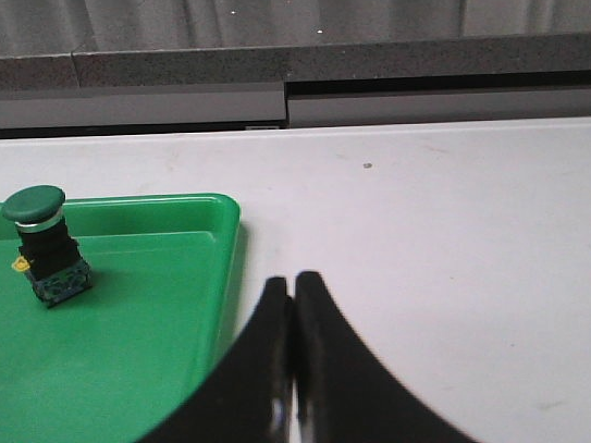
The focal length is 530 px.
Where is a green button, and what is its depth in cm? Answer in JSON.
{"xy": [44, 245], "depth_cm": 35.3}
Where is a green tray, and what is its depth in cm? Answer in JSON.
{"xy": [163, 357], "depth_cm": 32.8}
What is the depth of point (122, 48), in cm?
58.3
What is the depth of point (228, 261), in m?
0.375
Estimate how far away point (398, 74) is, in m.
0.561
